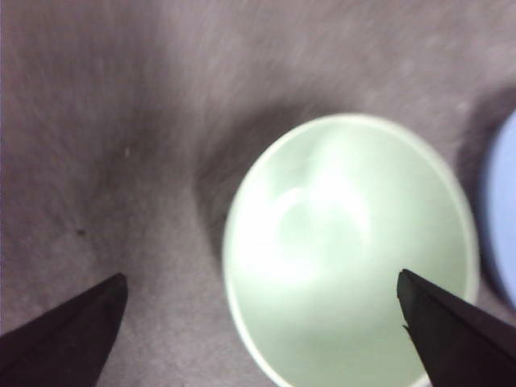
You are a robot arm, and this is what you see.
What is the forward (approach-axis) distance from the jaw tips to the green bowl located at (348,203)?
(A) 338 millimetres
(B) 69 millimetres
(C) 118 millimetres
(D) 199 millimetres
(C)
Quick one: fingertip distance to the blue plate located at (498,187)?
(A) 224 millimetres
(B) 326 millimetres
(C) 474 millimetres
(A)
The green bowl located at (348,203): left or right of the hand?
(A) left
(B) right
(B)
